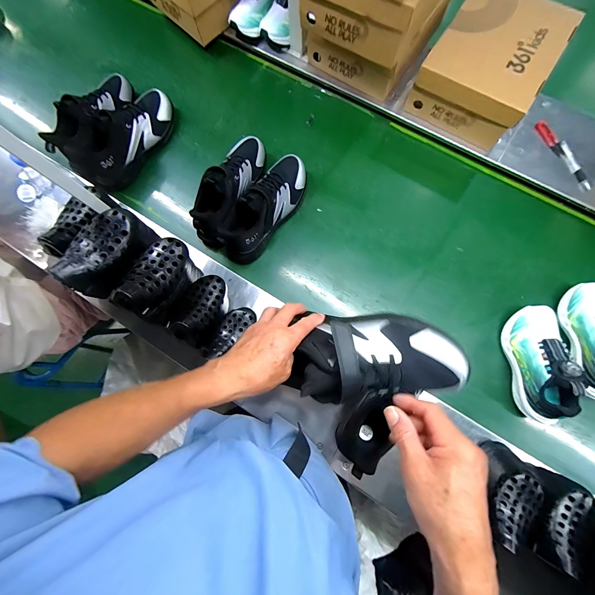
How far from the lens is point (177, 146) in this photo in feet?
2.452

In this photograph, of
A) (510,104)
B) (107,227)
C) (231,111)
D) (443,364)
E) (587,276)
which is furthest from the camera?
(231,111)

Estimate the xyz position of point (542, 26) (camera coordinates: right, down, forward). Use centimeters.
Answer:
(52.6, -58.3, 59.6)

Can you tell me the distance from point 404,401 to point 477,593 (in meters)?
0.148

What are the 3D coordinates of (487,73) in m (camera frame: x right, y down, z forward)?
(0.402, -0.472, 0.585)

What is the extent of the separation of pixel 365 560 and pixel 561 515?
1.700 feet

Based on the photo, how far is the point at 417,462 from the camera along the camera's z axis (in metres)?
0.255

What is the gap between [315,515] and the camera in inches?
12.23

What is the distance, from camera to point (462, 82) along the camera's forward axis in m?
0.591

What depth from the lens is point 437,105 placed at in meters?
0.653

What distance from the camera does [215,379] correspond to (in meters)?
0.313

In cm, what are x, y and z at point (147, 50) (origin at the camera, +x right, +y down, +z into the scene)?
(-45.7, -75.1, 84.2)

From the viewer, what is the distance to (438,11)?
64.9 cm

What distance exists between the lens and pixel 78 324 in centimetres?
87.0

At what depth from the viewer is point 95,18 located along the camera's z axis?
86.3 centimetres

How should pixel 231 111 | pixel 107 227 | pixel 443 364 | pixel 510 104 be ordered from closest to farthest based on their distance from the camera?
pixel 443 364, pixel 107 227, pixel 510 104, pixel 231 111

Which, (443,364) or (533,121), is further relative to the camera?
(533,121)

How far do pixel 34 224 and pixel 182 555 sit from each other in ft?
2.696

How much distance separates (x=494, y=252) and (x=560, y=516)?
508 millimetres

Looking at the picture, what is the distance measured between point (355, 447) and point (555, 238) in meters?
0.675

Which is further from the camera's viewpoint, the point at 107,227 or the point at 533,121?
the point at 533,121

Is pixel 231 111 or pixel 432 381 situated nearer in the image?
pixel 432 381

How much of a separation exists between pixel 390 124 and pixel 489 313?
1.771ft
